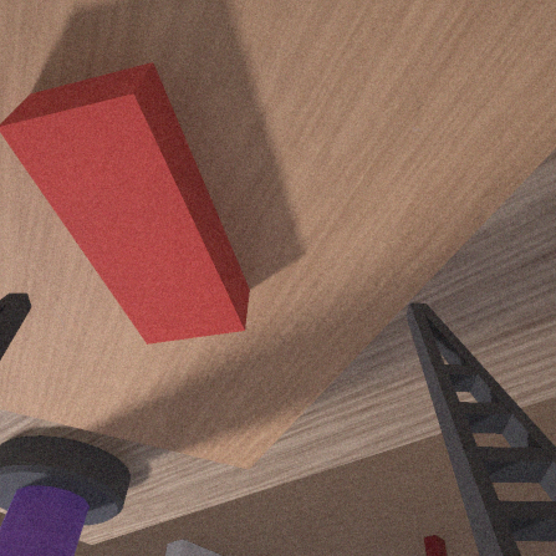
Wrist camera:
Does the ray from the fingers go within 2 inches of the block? yes
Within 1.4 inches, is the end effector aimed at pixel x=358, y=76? no
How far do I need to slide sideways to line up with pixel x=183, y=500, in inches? Roughly 2.3 inches left for pixel x=183, y=500.
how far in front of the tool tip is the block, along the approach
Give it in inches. Around 1.9 inches to go.
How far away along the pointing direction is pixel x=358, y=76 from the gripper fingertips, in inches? 2.5 inches ahead.
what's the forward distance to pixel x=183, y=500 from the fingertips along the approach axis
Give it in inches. Around 4.3 inches to go.
